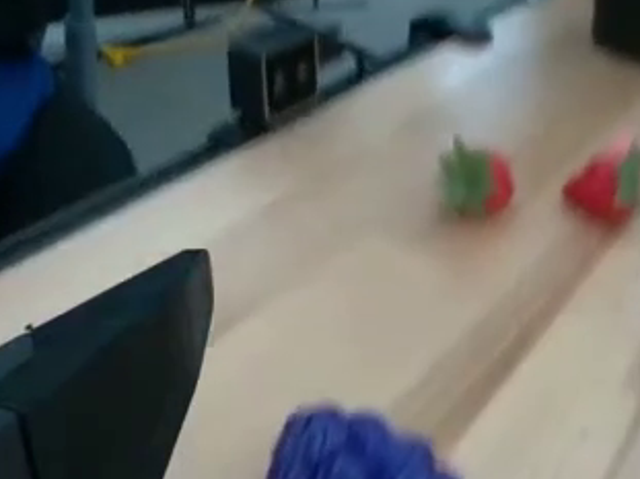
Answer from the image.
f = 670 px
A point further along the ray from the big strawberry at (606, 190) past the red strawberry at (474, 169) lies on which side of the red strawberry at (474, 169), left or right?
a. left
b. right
a
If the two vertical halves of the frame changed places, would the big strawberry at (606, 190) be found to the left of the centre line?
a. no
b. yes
b
